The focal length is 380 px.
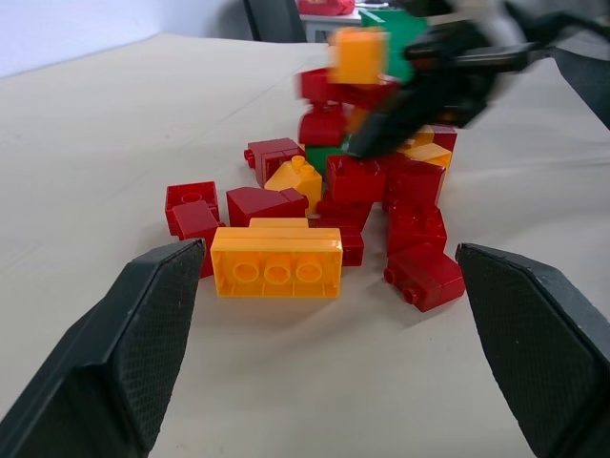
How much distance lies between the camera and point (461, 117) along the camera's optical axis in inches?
7.94

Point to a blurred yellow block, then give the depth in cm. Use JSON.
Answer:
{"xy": [358, 52], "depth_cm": 19.4}

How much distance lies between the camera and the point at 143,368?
2.55 inches

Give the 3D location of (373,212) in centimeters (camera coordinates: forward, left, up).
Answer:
(23.3, -4.2, 1.1)

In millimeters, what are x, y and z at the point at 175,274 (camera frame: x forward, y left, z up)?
(80, 28, -9)

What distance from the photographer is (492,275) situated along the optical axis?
0.276ft

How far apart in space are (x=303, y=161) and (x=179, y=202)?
0.252 ft

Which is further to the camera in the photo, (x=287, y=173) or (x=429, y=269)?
(x=287, y=173)

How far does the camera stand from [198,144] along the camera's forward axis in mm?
333

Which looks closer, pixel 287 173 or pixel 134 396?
pixel 134 396

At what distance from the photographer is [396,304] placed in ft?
0.566

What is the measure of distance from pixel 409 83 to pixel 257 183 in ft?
0.410

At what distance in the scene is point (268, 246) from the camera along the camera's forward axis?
155 mm

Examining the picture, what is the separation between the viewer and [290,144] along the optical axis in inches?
10.22

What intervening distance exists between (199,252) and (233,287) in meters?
0.069

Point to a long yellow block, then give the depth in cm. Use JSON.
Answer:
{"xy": [276, 261], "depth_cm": 15.7}

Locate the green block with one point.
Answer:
(322,154)

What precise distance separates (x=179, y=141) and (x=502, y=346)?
32.0 centimetres

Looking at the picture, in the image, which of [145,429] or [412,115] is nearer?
[145,429]

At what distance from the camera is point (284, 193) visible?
196mm
